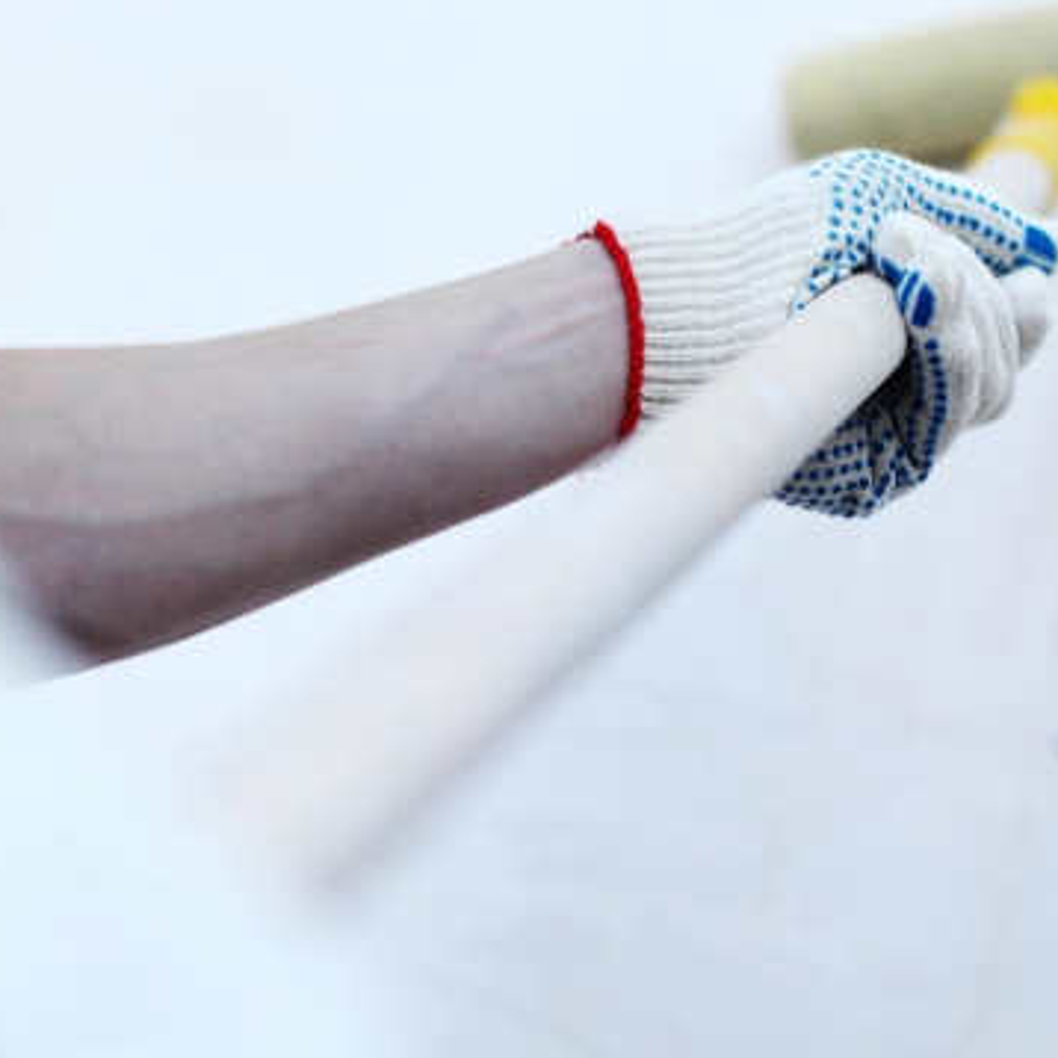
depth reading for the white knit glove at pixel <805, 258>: 0.98 metres
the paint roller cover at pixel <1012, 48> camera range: 1.27 metres
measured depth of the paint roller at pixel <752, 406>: 0.81 metres
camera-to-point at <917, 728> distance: 1.23 metres
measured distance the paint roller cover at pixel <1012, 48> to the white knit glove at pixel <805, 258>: 0.35 metres
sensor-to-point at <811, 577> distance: 1.26 metres
